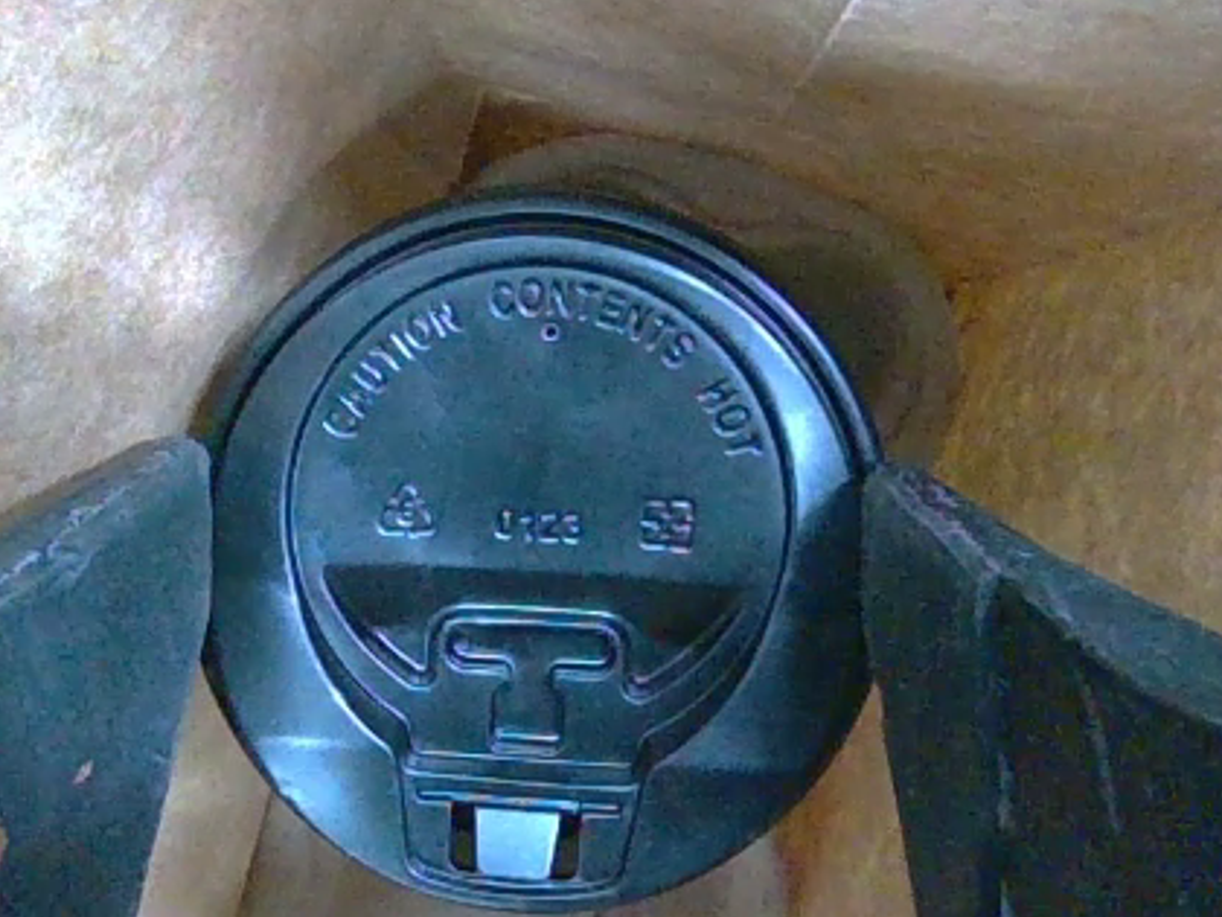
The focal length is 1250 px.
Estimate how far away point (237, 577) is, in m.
0.141
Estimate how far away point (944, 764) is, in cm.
11.0
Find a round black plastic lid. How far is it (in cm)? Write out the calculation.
Location: (539, 676)
Opposite edges: (532, 910), (552, 197)
Size in the image = sqrt((552 - 532)^2 + (910 - 197)^2) = 713 px
Real size ≈ 8.0 cm
Depth = focal length * real size / size in the image = 1250 * 8.0 / 713 = 14.0 cm
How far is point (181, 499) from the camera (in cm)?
13.6
